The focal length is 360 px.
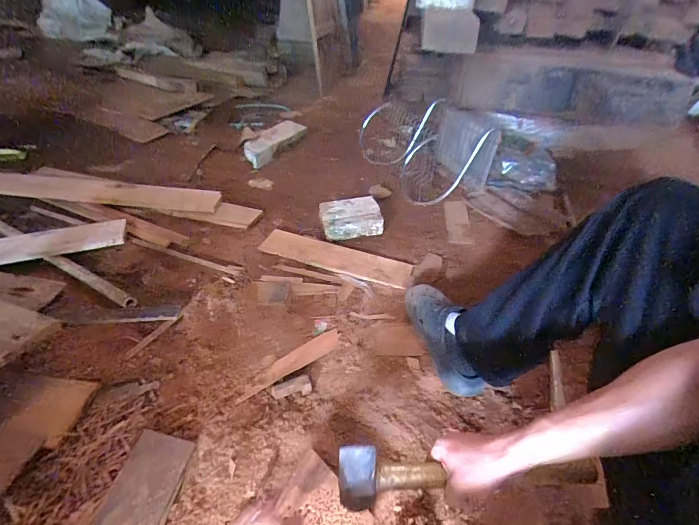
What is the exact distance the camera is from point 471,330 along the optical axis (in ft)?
2.257

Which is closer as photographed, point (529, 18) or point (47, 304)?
point (47, 304)

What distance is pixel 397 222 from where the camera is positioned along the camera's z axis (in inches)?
45.57

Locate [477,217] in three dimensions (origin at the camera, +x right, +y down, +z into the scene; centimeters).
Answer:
(43.4, -15.1, 121.4)

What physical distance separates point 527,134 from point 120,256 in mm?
1705

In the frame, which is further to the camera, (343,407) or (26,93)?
(26,93)

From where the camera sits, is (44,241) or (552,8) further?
(552,8)

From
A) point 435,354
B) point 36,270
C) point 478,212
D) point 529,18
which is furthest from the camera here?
point 529,18

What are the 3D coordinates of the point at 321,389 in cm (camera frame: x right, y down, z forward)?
(-5.3, 24.2, 68.6)

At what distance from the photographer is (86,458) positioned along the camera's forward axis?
55.1 cm

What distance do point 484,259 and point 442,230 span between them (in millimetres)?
163

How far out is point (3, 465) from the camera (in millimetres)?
543

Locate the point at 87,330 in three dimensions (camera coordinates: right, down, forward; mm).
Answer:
(-526, 135, 720)

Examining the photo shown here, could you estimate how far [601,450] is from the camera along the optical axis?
357 millimetres

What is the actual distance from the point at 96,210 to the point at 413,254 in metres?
0.946

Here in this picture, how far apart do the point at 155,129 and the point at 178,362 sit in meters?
1.484

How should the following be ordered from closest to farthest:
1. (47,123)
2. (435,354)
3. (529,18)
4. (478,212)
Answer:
(435,354) < (478,212) < (47,123) < (529,18)

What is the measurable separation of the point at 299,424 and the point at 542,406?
48.7cm

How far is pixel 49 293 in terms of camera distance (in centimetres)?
77.7

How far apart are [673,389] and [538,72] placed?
1.849 meters

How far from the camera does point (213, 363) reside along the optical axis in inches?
28.30

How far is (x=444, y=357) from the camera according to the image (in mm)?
733

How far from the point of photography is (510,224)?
1.205 meters
